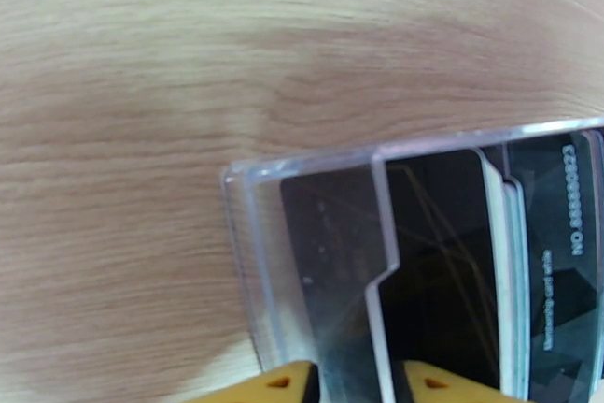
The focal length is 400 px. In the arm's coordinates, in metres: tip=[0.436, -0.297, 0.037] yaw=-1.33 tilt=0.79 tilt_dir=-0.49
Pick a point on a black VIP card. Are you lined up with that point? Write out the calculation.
Black VIP card: at (554, 169)
Where the gripper would land if it went straight down: (361, 374)
Error right in the image ~ 0.030 m
Error up in the image ~ 0.050 m
Image right, in the arm's axes = (cos(yaw), sin(yaw)) = (cos(-1.33), sin(-1.33)) = (0.238, -0.971)
Image up, in the arm's axes = (-sin(yaw), cos(yaw)) = (0.971, 0.238)
Move = error right * image right + error up * image up = 0.030 * (0.238, -0.971) + 0.050 * (0.971, 0.238) = (0.056, -0.017) m
Target = tip + move = (0.436, -0.297) + (0.056, -0.017) = (0.492, -0.314) m
Distance to move = sqrt(0.056**2 + (-0.017)**2) = 0.059 m
Lined up (within 0.02 m)? 0.059 >= 0.02, so no
